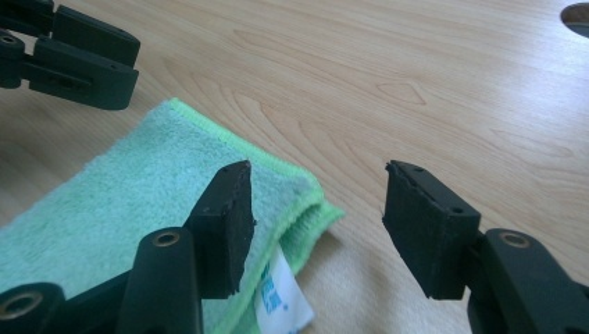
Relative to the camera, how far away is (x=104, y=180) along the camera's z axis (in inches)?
6.04

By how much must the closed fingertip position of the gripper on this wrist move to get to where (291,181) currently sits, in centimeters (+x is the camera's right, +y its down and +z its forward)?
(-1.0, -0.3, 0.1)

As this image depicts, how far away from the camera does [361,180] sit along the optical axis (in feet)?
0.49

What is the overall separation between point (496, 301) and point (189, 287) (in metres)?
0.06

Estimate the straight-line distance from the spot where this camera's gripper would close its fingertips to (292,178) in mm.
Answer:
10

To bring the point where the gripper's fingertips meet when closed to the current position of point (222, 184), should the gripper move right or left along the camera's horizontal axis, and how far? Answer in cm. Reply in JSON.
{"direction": "left", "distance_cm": 2.9}

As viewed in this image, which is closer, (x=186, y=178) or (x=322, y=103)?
(x=186, y=178)

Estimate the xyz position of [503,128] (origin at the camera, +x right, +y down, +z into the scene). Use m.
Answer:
(0.113, -0.021, 0.161)

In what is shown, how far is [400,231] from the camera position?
9.0cm

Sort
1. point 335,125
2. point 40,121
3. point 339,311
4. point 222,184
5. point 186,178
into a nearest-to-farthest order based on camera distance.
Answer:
point 222,184
point 339,311
point 186,178
point 335,125
point 40,121

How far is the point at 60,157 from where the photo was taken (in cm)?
17.9

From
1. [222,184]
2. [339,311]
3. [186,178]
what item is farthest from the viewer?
[186,178]

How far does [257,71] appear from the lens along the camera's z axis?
0.678 ft

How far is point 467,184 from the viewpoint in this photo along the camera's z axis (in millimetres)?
144

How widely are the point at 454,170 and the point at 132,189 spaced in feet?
0.53

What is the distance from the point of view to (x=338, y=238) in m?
0.14

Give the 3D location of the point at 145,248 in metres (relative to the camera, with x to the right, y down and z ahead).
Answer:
(-0.032, 0.018, 0.066)

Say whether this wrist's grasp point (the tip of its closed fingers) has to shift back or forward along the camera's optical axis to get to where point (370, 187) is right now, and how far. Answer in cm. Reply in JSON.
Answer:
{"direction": "forward", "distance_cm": 3.6}

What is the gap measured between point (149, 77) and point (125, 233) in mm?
129

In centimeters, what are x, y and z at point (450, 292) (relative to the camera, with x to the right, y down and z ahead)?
(3.9, 3.1, 7.4)

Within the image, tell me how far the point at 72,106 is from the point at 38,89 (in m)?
0.08

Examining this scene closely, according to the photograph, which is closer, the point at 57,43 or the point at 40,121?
the point at 57,43

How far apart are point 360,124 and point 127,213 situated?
12.9cm

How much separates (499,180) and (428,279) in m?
0.10

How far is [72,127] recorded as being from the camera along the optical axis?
7.60 inches

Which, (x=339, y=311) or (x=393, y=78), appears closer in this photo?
(x=339, y=311)

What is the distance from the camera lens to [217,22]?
0.25 metres
